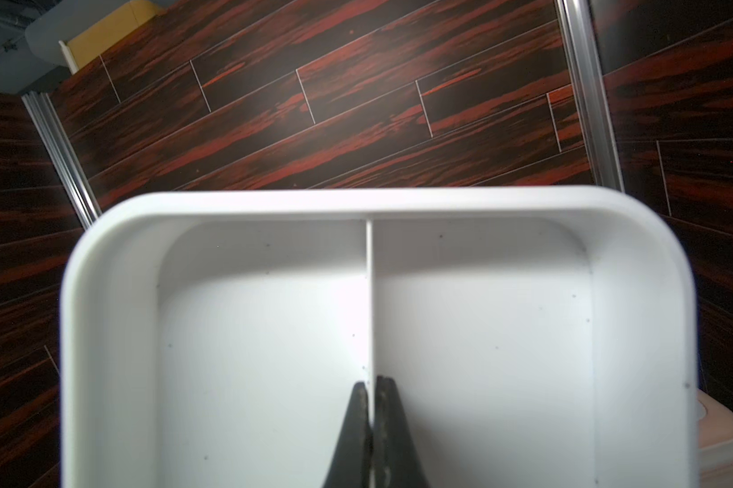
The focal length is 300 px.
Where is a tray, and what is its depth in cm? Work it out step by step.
Pixel: (349, 202)
Endpoints: (60, 340), (696, 340)
Span in the image = 696 - 60 = 636 px
Physical span ≈ 16.5 cm
Depth = focal length · physical span / span in the image = 300 · 16.5 / 636 = 7.8 cm
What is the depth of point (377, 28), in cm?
58.6
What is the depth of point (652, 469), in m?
0.09
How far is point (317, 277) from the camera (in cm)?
10.1
